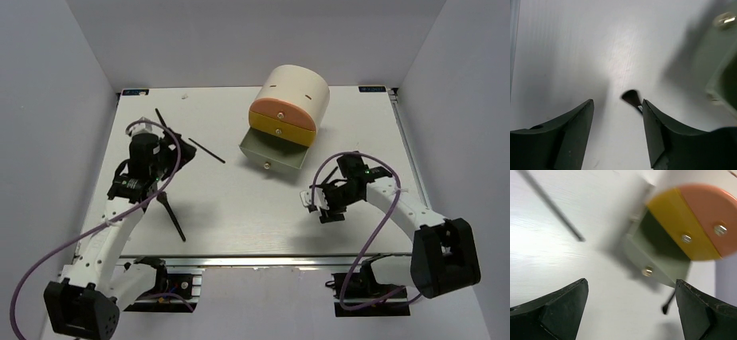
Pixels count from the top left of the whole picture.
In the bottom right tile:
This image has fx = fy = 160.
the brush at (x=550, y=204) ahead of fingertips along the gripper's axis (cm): 19.8
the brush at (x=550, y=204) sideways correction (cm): left: 16.1
